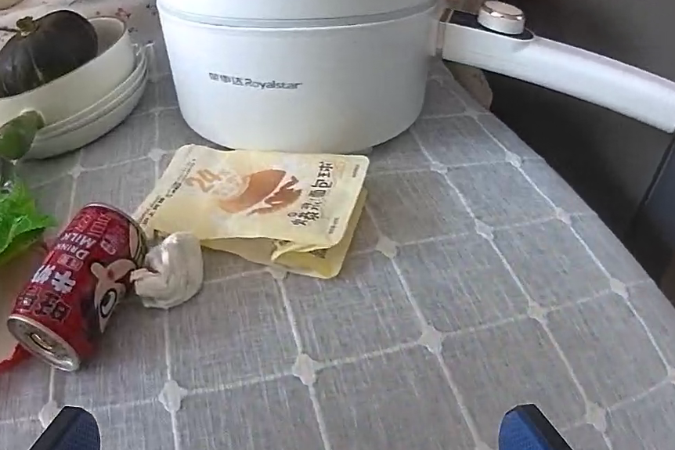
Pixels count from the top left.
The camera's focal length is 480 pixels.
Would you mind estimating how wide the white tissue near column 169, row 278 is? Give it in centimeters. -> 4.4
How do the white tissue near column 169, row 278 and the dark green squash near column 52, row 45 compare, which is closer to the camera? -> white tissue
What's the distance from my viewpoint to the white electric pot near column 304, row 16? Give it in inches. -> 9.9
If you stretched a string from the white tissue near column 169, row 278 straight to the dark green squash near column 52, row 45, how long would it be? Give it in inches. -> 9.5
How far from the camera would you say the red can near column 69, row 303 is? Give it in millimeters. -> 224
